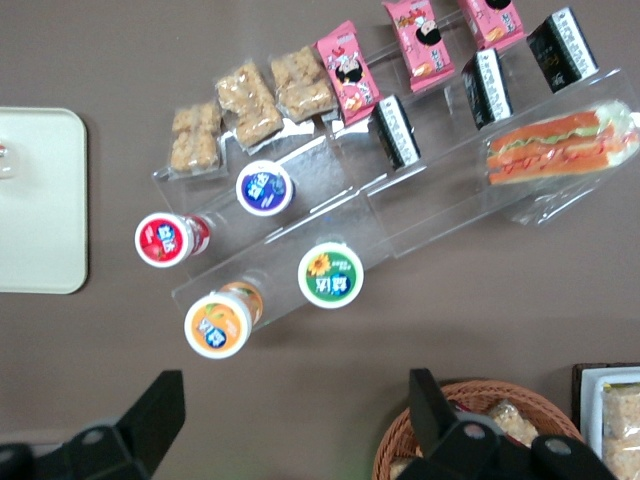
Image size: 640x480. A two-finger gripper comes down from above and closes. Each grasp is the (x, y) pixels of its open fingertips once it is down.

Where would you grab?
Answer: [[254, 222], [282, 157]]

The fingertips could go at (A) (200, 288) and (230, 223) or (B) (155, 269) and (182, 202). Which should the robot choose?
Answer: B

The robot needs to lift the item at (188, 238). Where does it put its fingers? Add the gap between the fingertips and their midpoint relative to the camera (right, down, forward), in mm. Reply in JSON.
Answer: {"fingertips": [[168, 203], [178, 272]], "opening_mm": 75, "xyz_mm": [-162, -2, 414]}

